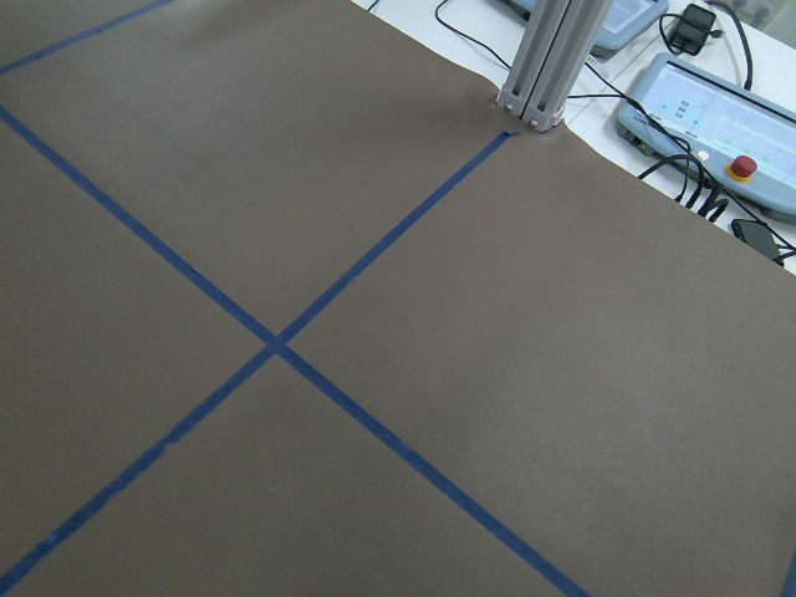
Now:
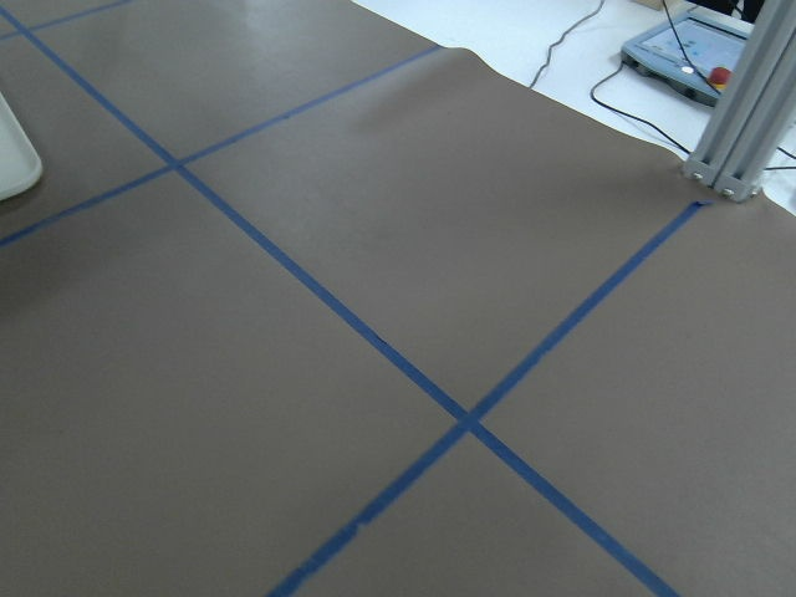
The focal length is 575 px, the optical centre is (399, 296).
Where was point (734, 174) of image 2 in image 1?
[538, 106]
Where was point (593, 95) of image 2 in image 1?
[438, 14]
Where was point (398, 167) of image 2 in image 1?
[221, 91]
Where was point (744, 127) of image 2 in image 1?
[543, 62]
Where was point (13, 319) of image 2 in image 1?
out of view
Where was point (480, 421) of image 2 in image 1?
[287, 343]
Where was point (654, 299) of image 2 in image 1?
[457, 225]
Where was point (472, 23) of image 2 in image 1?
out of view
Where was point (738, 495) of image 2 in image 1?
[503, 393]
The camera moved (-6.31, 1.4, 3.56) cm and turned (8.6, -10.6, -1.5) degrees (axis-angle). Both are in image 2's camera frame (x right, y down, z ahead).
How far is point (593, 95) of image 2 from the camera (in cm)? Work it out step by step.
In image 1: (438, 14)
Lens distortion: small
Corrected for the turn = (438, 14) rotated by (-8.6, 10.6, 1.5) degrees = (548, 110)
Disparity in x = 548 - 593 = -45 px
Pixels from centre = 548 - 399 = 149 px
Depth = (focal length · move right - pixels from centre · move ahead) / disparity = (575 · (-6.31) - 149 · 3.56) / (-45) = (-3628.25 - 530.44) / (-45) = -4158.69 / (-45) = 92.4 cm
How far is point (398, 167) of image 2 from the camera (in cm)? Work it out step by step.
In image 1: (221, 91)
Lens distortion: small
Corrected for the turn = (221, 91) rotated by (-8.6, 10.6, 1.5) degrees = (341, 187)
Disparity in x = 341 - 398 = -57 px
Pixels from centre = 341 - 399 = -58 px
Depth = (focal length · move right - pixels from centre · move ahead) / disparity = (575 · (-6.31) - (-58) · 3.56) / (-57) = (-3628.25 - (-206.48)) / (-57) = -3421.77 / (-57) = 60.0 cm
